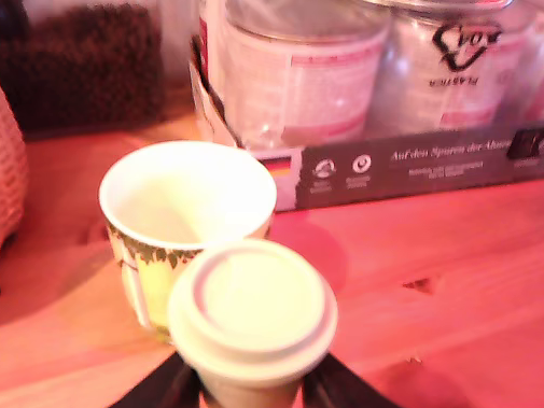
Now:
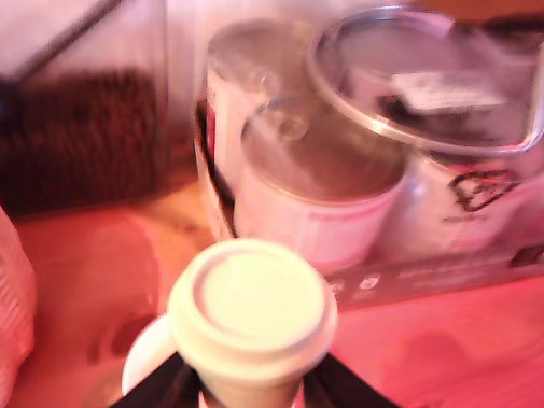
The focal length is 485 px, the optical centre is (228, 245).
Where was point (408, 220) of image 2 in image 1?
[397, 91]
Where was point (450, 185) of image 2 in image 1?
[433, 40]
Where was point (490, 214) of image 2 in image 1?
[478, 75]
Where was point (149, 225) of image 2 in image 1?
[144, 145]
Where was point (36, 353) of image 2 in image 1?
[24, 236]
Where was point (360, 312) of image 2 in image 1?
[356, 208]
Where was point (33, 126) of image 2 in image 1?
[33, 37]
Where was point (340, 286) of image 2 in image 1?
[332, 166]
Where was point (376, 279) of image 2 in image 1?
[369, 159]
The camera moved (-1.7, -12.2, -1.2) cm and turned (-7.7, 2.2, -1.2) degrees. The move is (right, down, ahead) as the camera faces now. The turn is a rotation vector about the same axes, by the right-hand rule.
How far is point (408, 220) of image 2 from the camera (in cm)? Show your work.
Same point in image 1: (397, 91)
Lens distortion: small
With the camera's turn undone = (397, 91) rotated by (7.7, -2.2, 1.2) degrees = (389, 22)
Disparity in y = 22 - 220 = -198 px
Pixels from centre = 22 - 245 = -223 px
Depth = (focal length * move down - pixels from centre * move ahead) / disparity = (485 * (-12.2) - (-223) * (-1.2)) / (-198) = (-5917 - 267.6) / (-198) = -6184.6 / (-198) = 31.2 cm
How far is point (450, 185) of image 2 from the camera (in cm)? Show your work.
Same point in image 1: (433, 40)
Lens distortion: small
With the camera's turn undone = (433, 40) rotated by (7.7, -2.2, 1.2) degrees = (430, -33)
Disparity in y = -33 - 185 = -218 px
Pixels from centre = -33 - 245 = -278 px
Depth = (focal length * move down - pixels from centre * move ahead) / disparity = (485 * (-12.2) - (-278) * (-1.2)) / (-218) = (-5917 - 333.6) / (-218) = -6250.6 / (-218) = 28.7 cm
